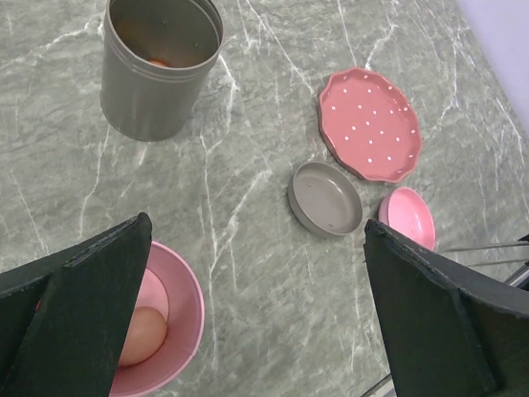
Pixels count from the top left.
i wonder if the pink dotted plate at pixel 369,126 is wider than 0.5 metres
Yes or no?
no
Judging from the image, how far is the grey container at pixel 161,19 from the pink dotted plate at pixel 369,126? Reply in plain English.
Measured in 3D, the distance from the grey container at pixel 161,19 to the pink dotted plate at pixel 369,126 is 0.353 metres.
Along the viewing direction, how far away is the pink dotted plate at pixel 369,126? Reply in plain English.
Looking through the camera, the pink dotted plate at pixel 369,126 is about 0.600 metres away.
